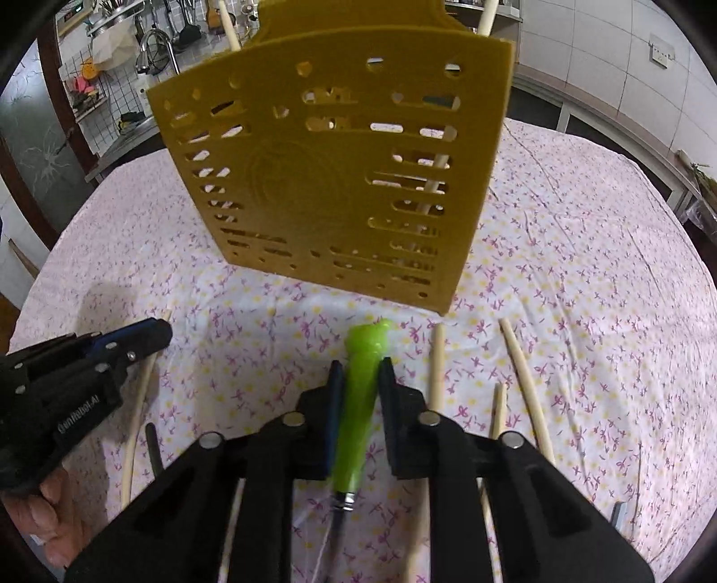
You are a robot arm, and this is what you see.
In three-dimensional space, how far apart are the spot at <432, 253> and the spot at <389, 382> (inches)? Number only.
2.3
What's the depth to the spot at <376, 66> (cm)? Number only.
6.1
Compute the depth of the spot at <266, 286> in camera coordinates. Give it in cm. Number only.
16.4
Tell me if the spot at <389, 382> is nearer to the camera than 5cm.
No
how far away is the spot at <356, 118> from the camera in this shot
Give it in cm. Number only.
7.8
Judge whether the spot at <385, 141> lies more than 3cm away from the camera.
Yes
